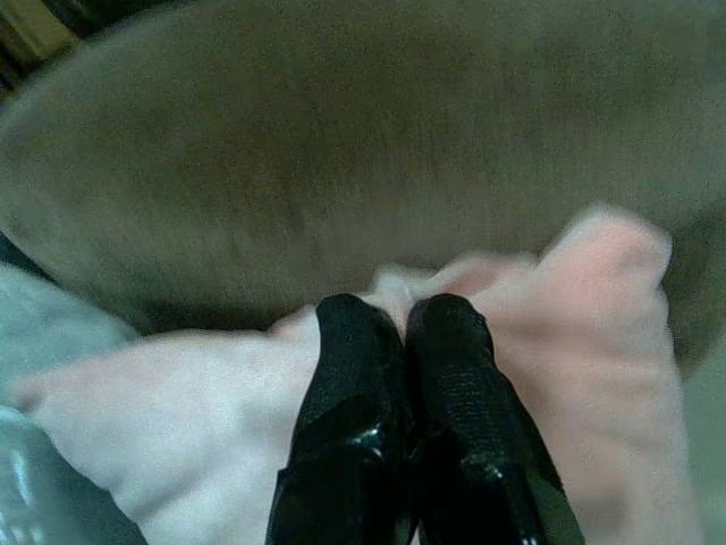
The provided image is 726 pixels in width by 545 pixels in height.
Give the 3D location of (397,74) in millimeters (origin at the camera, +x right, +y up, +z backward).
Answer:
(17, 97, -229)

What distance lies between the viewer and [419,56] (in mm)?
234

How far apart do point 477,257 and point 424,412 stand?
136 mm

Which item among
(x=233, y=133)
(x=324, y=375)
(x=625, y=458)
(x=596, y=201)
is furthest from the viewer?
(x=233, y=133)

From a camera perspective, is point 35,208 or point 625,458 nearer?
point 625,458

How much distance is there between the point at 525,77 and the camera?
0.704ft

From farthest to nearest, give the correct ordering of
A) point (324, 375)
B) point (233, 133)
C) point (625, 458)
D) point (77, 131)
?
point (77, 131)
point (233, 133)
point (625, 458)
point (324, 375)

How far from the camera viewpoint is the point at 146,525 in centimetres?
16.3

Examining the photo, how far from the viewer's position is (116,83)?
318 millimetres

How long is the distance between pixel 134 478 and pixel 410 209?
14.4cm

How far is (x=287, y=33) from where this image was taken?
0.28 m

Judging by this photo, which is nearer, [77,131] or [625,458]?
[625,458]

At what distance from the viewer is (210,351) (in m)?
0.15

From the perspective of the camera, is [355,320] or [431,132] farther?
[431,132]

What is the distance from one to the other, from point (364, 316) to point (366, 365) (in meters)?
0.01

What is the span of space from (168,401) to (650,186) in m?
0.20

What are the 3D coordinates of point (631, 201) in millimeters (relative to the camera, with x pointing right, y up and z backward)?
(112, 28, -191)

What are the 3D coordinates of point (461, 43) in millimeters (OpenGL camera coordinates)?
(50, 116, -235)

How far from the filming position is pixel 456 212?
0.20m

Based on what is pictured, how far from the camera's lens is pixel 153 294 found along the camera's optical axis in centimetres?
24.1

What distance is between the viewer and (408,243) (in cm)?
19.8

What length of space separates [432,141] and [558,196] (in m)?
0.06

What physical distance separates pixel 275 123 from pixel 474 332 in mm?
186
